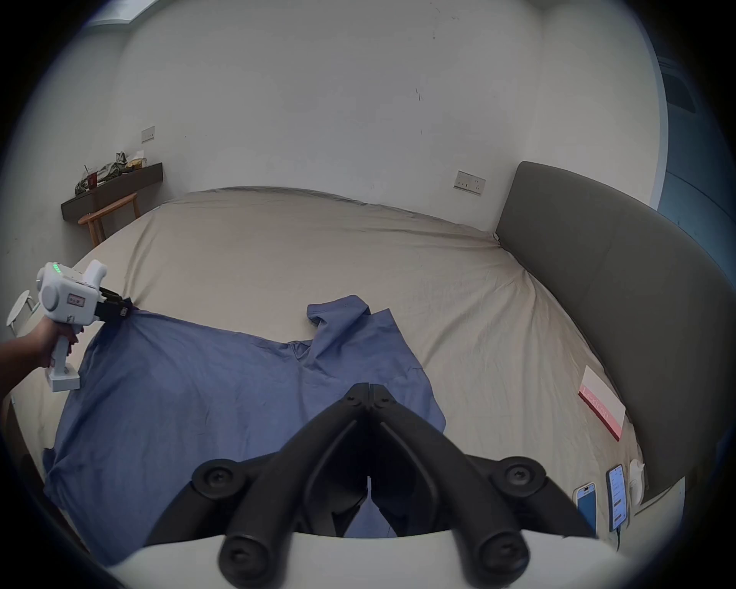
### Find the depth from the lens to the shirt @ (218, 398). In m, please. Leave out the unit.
0.23

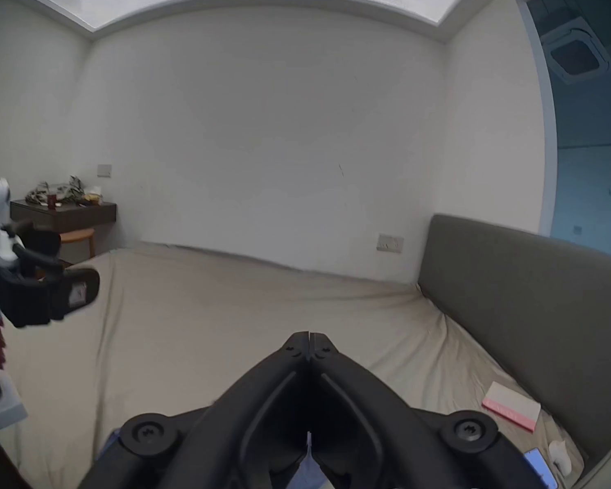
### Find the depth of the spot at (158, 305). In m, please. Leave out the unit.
0.76

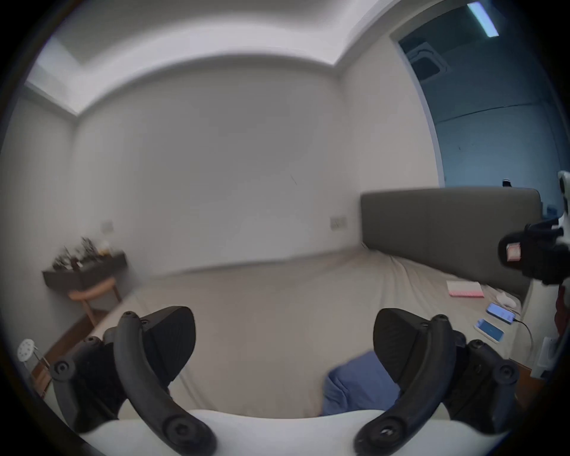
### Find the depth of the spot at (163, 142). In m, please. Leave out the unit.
1.05

